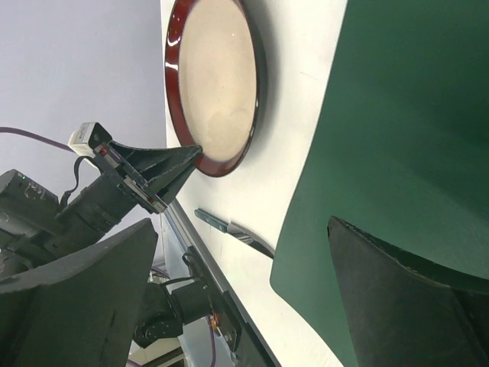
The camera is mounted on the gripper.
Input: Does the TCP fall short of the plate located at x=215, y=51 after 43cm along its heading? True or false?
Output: False.
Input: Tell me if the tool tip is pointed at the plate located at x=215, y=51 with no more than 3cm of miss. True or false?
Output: False.
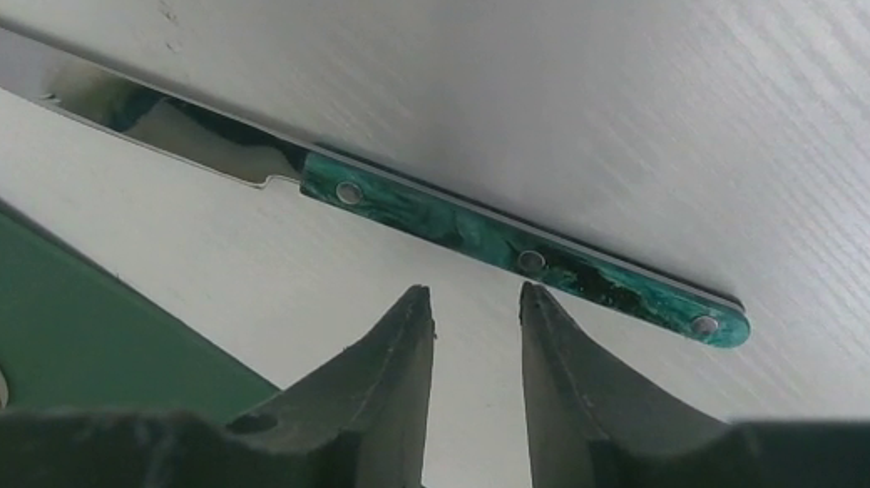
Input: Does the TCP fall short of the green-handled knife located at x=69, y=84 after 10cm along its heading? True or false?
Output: False.
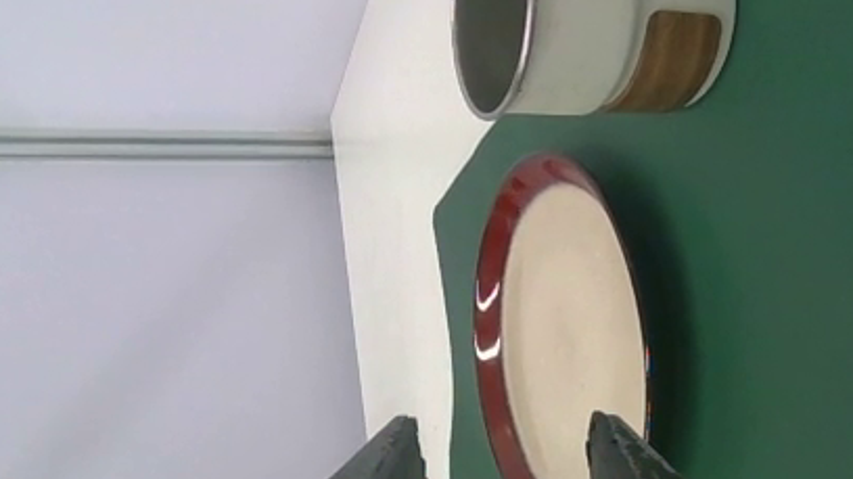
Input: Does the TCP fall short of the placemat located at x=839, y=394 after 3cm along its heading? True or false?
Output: True.
